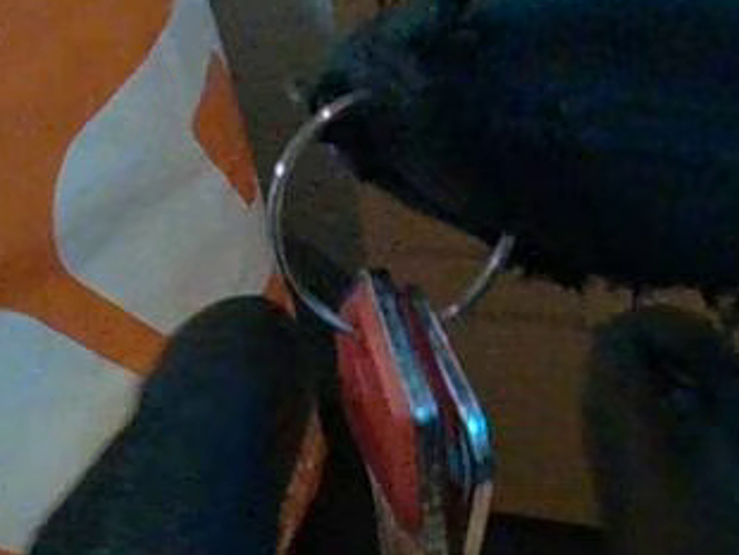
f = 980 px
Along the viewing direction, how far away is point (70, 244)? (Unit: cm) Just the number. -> 31.5
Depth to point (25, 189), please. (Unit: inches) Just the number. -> 11.7
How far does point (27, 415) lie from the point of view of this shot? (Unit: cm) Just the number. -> 30.5
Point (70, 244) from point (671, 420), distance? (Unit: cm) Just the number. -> 26.7
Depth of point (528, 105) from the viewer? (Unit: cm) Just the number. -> 6.9
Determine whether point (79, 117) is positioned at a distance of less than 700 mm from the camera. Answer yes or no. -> yes
